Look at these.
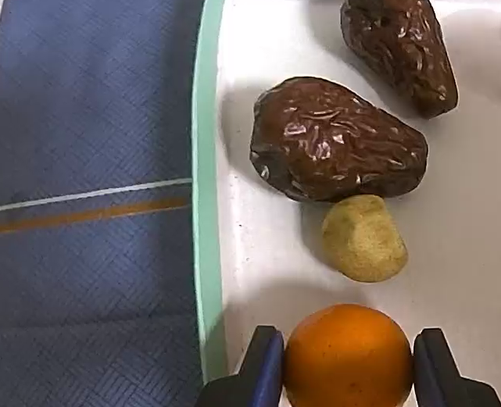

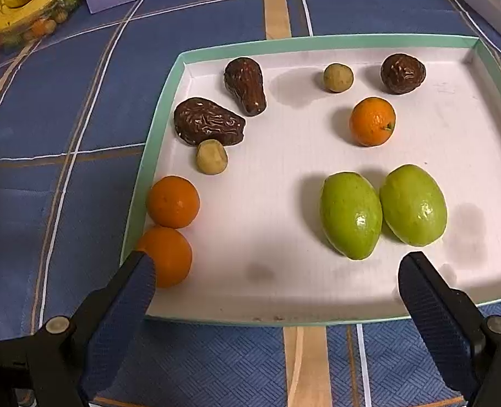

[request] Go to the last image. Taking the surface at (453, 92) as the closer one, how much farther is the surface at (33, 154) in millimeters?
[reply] 64 mm
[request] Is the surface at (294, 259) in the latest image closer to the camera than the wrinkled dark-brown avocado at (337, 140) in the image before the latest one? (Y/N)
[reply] N
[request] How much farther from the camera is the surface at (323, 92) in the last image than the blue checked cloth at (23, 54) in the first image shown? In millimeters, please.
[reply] 82 mm
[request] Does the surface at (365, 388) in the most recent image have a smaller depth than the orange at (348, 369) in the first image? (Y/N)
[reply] N
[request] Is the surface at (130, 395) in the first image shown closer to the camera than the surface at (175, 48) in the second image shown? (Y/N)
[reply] Y
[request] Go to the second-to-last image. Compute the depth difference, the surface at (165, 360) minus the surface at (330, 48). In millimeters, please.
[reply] -32 mm
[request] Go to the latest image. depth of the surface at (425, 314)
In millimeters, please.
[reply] 86 mm
